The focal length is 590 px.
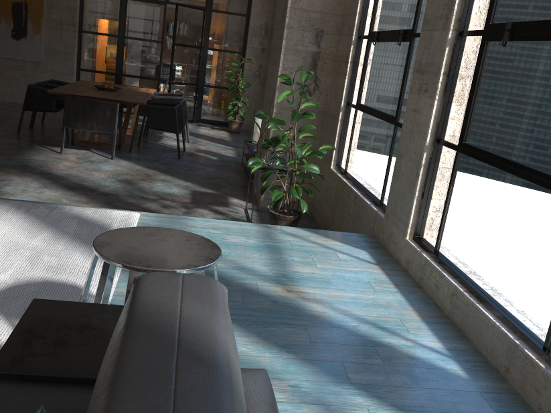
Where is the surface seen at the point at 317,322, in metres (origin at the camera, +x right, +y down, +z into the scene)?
(0.19, 0.55, 2.78)

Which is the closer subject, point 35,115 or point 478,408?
point 478,408

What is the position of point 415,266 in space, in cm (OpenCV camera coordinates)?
(84, 36, 359)

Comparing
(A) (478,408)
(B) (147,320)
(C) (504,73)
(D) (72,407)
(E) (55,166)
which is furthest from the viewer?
(E) (55,166)

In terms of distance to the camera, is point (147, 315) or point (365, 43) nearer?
point (147, 315)

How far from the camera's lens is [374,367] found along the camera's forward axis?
8.02 ft

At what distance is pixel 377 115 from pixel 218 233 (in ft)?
5.80

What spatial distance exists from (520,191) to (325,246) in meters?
1.51

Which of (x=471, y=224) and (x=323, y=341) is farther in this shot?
(x=471, y=224)

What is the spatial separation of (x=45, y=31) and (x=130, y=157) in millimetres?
5123

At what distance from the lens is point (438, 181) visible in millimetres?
3571

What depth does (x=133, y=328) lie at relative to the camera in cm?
105

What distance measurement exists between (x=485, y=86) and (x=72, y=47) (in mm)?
10389

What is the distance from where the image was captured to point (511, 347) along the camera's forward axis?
8.21 feet

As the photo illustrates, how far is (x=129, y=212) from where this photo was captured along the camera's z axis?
13.3 ft

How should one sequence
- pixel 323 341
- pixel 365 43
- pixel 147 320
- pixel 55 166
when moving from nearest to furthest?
pixel 147 320, pixel 323 341, pixel 365 43, pixel 55 166

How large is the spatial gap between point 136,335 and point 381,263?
2908mm

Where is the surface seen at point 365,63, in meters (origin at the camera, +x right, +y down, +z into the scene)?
(0.81, -1.27, 5.35)

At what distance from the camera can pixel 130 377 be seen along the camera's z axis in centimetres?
89

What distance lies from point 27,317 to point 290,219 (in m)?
3.82

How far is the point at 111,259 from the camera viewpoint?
189 centimetres

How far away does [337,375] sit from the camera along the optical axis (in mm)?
2343

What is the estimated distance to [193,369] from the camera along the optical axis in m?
0.93
